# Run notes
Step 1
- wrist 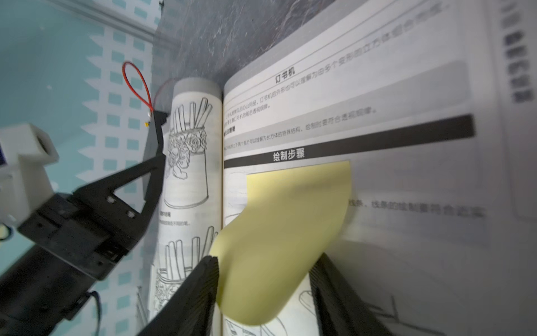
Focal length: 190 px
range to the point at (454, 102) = 63 millimeters
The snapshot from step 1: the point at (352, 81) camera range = 89 millimeters
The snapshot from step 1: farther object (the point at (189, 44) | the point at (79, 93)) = the point at (79, 93)
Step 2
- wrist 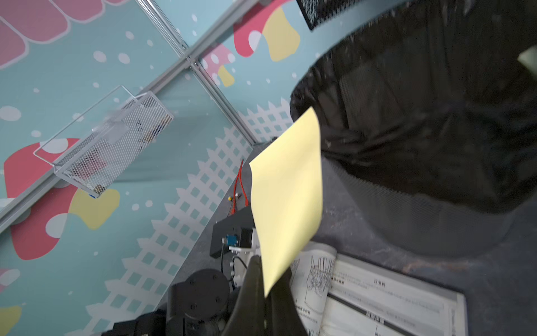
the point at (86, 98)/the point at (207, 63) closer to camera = the point at (86, 98)
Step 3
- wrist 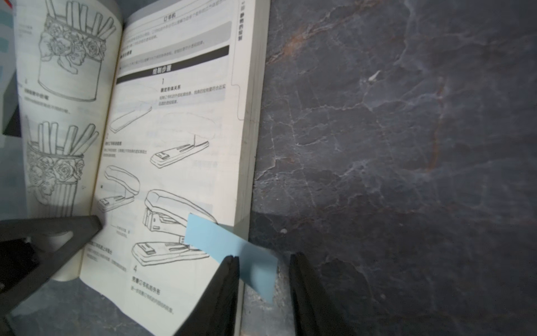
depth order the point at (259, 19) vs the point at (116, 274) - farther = the point at (116, 274)
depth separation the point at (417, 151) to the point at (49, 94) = 71 millimeters
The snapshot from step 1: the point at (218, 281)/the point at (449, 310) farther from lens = the point at (218, 281)
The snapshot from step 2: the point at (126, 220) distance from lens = 566 millimeters
